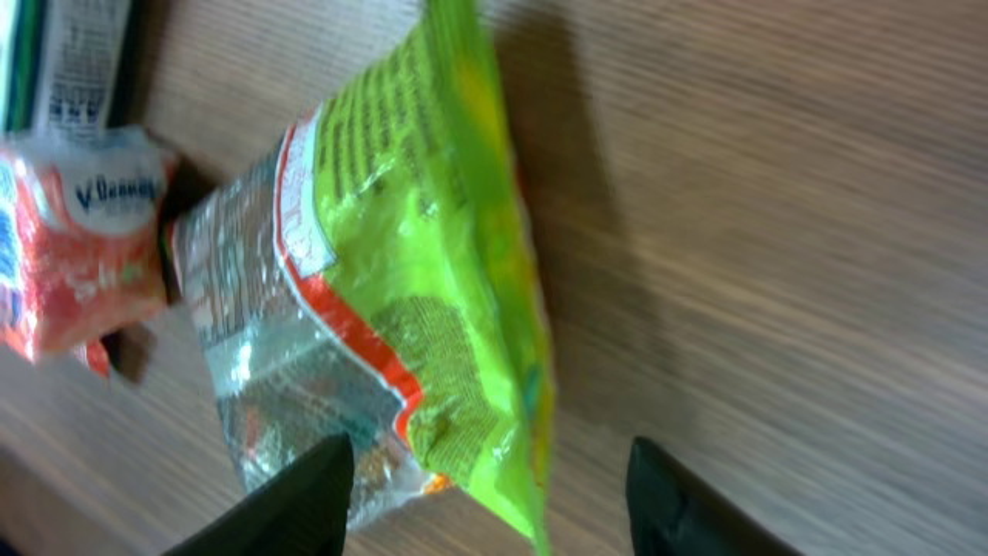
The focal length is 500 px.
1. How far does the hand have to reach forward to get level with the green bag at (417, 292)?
2.5 cm
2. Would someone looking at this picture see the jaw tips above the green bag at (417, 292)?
no
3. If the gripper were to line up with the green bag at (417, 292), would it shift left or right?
left
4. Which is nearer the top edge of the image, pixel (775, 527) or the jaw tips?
the jaw tips
